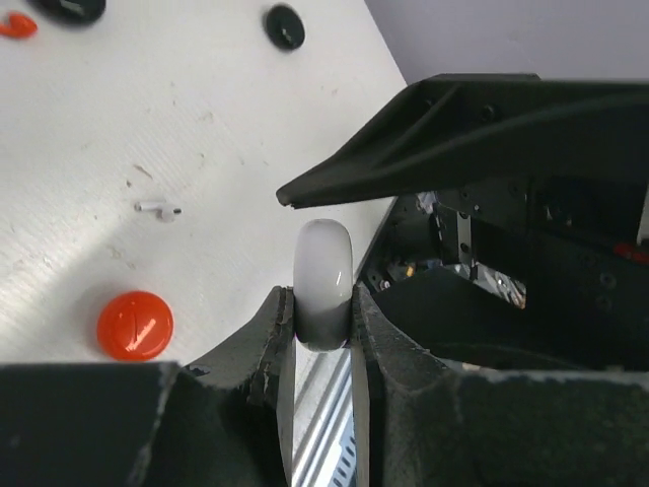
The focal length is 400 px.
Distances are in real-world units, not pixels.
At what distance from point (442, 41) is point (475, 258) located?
576 mm

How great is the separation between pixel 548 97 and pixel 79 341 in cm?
28.2

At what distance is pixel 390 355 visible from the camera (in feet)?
0.272

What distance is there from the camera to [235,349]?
8.6 centimetres

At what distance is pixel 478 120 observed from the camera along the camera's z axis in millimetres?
146

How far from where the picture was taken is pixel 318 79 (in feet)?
1.598

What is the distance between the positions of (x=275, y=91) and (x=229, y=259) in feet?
0.644

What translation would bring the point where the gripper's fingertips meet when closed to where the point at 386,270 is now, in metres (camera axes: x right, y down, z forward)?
(0.081, 0.012, 0.373)

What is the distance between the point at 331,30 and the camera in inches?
20.74

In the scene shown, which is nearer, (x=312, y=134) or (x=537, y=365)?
(x=537, y=365)

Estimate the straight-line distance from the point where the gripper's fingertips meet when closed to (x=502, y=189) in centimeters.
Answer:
8.3

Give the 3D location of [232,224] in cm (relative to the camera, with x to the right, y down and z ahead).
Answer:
(-8.3, -2.0, 35.6)

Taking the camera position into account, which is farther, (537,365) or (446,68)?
(446,68)

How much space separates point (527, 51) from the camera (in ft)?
2.000

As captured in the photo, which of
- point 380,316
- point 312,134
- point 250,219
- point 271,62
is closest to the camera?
point 380,316

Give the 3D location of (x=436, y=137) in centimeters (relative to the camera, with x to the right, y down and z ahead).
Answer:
(4.2, -4.1, 14.8)

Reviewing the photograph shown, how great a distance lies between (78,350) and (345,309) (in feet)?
0.681

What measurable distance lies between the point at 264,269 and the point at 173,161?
123mm

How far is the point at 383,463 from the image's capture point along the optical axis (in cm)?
6.5

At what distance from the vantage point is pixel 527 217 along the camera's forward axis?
0.155 meters

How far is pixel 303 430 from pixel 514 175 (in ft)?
1.109

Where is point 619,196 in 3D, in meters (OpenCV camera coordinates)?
(0.102, -0.018, 0.136)

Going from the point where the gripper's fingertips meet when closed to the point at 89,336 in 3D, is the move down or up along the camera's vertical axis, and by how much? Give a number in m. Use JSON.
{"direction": "down", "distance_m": 0.040}

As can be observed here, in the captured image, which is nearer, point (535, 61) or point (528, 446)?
point (528, 446)

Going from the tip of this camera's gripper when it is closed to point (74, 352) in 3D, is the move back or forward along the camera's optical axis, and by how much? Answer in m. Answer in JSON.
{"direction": "forward", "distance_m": 0.099}

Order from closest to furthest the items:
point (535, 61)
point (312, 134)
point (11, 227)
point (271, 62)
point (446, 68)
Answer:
point (11, 227) < point (271, 62) < point (312, 134) < point (535, 61) < point (446, 68)

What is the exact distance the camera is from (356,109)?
1.768 ft
